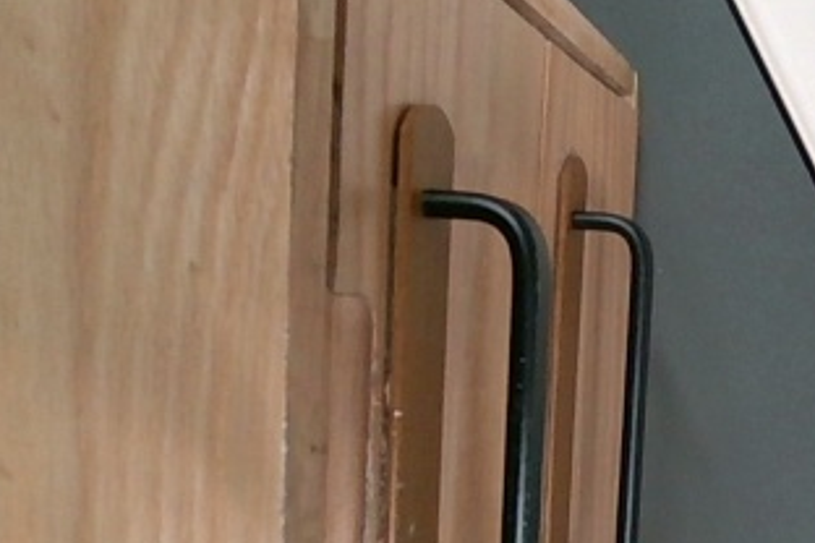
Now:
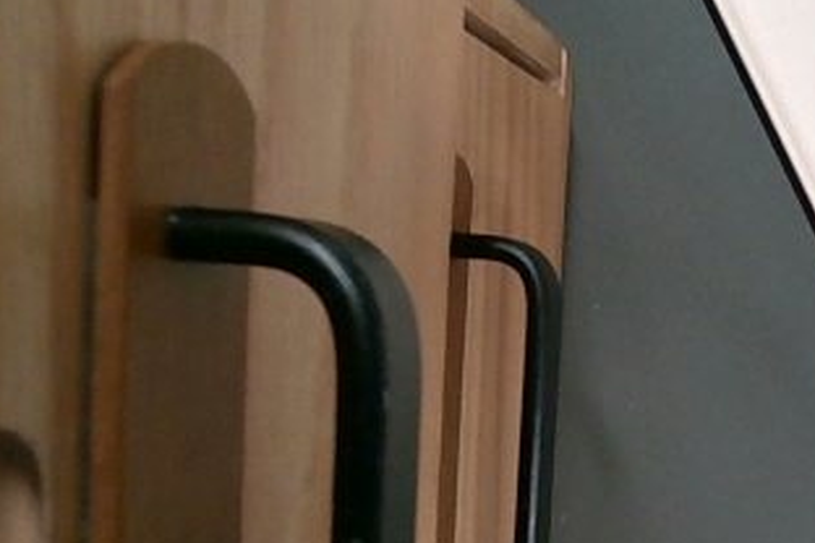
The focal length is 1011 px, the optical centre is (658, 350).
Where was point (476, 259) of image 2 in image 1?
[590, 230]
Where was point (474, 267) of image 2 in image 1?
[588, 236]
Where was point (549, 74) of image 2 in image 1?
[625, 91]
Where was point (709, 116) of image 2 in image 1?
[746, 122]
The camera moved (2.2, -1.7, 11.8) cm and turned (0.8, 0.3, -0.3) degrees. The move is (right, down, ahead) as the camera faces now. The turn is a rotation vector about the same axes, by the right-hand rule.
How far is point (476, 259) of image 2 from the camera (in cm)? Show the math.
In image 1: (590, 230)
Lens distortion: small
Corrected for the turn = (590, 230) rotated by (-0.8, -0.3, 0.3) degrees = (585, 244)
Shift in x = 585 - 476 = 109 px
Pixels from centre = 585 - 658 = -73 px
Depth = (focal length * move right - pixels from centre * move ahead) / shift = (1011 * 2.2 - (-73) * 11.8) / 109 = (2224.2 - (-861.4)) / 109 = 3085.6 / 109 = 28.3 cm
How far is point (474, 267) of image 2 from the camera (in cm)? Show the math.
In image 1: (588, 236)
Lens distortion: small
Corrected for the turn = (588, 236) rotated by (-0.8, -0.3, 0.3) degrees = (583, 250)
Shift in x = 583 - 474 = 109 px
Pixels from centre = 583 - 658 = -75 px
Depth = (focal length * move right - pixels from centre * move ahead) / shift = (1011 * 2.2 - (-75) * 11.8) / 109 = (2224.2 - (-885)) / 109 = 3109.2 / 109 = 28.5 cm
